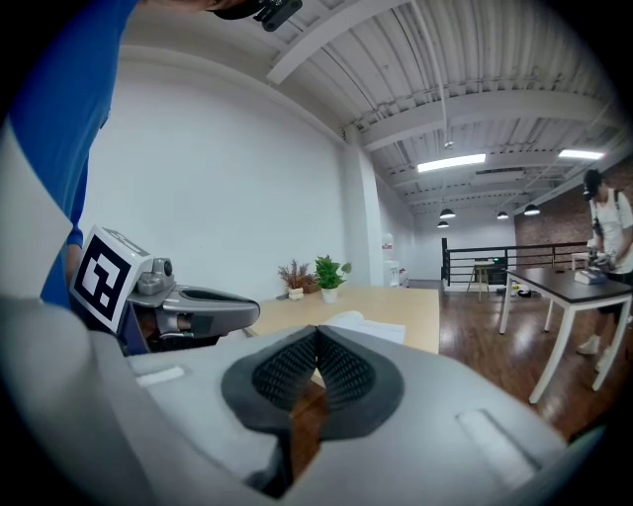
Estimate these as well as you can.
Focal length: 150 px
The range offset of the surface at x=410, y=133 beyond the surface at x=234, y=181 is 0.65 m.
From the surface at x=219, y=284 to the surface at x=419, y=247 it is 5.95 m.
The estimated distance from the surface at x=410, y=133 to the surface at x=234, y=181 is 2.25 m.
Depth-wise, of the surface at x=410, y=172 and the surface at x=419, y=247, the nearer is the surface at x=410, y=172.
